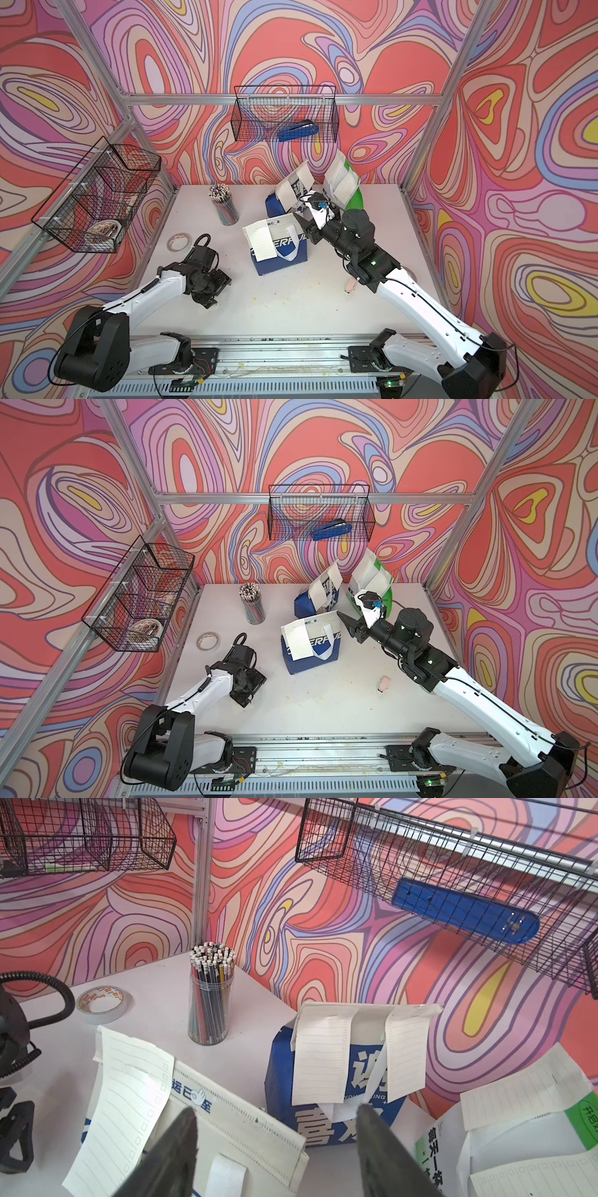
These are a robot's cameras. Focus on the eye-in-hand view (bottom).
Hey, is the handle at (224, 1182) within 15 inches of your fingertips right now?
yes
